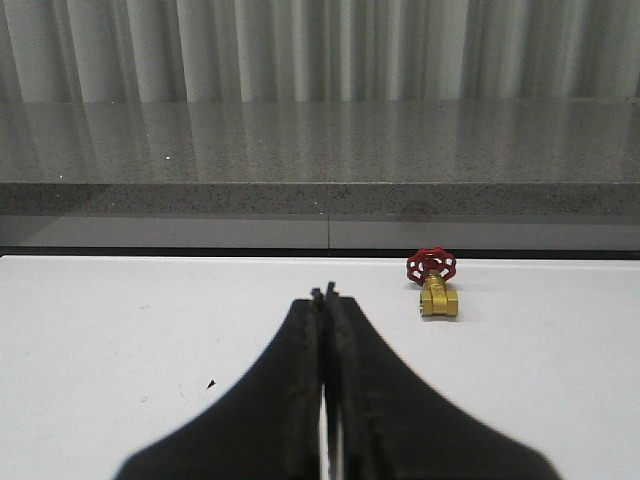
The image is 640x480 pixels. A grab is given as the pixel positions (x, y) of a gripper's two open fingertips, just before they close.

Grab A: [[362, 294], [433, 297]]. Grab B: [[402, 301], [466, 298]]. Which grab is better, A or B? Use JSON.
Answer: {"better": "B", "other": "finger_hits_object"}

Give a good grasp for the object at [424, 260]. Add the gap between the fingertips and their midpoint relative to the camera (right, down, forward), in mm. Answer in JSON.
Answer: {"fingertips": [[394, 273], [469, 277]], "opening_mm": 77, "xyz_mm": [116, 61, 515]}

